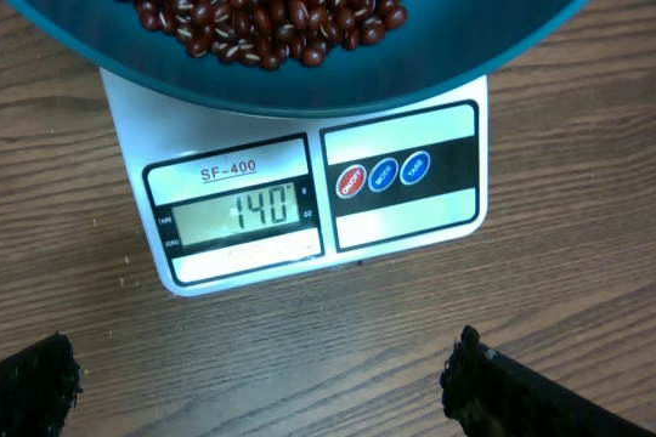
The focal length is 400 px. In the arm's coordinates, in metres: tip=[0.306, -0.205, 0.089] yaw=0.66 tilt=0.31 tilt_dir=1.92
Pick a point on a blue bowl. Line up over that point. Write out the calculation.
Blue bowl: pixel (461, 37)
Where the gripper would land: (251, 263)
Offset right in the picture ≈ 0.053 m
Offset up in the picture ≈ 0.080 m
Picture right, in the arm's axes = (cos(yaw), sin(yaw)) = (cos(0.66), sin(0.66)) = (0.790, 0.613)
Picture up, in the arm's axes = (-sin(yaw), cos(yaw)) = (-0.613, 0.790)
Move = offset right · picture right + offset up · picture up = 0.053 · (0.790, 0.613) + 0.080 · (-0.613, 0.790) = (-0.007, 0.096) m
Target = tip + move = (0.306, -0.205) + (-0.007, 0.096) = (0.299, -0.109) m
Distance to move = √((-0.007)² + 0.096²) = 0.096 m
Lined up already (within 0.02 m)? 0.096 ≥ 0.02, so no
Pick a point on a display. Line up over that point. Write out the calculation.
Display: pixel (256, 210)
Where the gripper would land: (251, 263)
Offset right in the picture ≈ 0.003 m
Offset up in the picture ≈ 0.025 m
Picture right, in the arm's axes = (cos(yaw), sin(yaw)) = (cos(0.66), sin(0.66)) = (0.790, 0.613)
Picture up, in the arm's axes = (-sin(yaw), cos(yaw)) = (-0.613, 0.790)
Move = offset right · picture right + offset up · picture up = 0.003 · (0.790, 0.613) + 0.025 · (-0.613, 0.790) = (-0.013, 0.022) m
Target = tip + move = (0.306, -0.205) + (-0.013, 0.022) = (0.293, -0.183) m
Distance to move = √((-0.013)² + 0.022²) = 0.026 m
Lined up already (within 0.02 m)? 0.026 ≥ 0.02, so no
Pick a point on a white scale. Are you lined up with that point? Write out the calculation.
White scale: pixel (277, 198)
Where the gripper would land: (251, 263)
Offset right in the picture ≈ 0.011 m
Offset up in the picture ≈ 0.031 m
Picture right, in the arm's axes = (cos(yaw), sin(yaw)) = (cos(0.66), sin(0.66)) = (0.790, 0.613)
Picture up, in the arm's axes = (-sin(yaw), cos(yaw)) = (-0.613, 0.790)
Move = offset right · picture right + offset up · picture up = 0.011 · (0.790, 0.613) + 0.031 · (-0.613, 0.790) = (-0.010, 0.031) m
Target = tip + move = (0.306, -0.205) + (-0.010, 0.031) = (0.296, -0.174) m
Distance to move = √((-0.010)² + 0.031²) = 0.033 m
Lined up (within 0.02 m)? 0.033 ≥ 0.02, so no
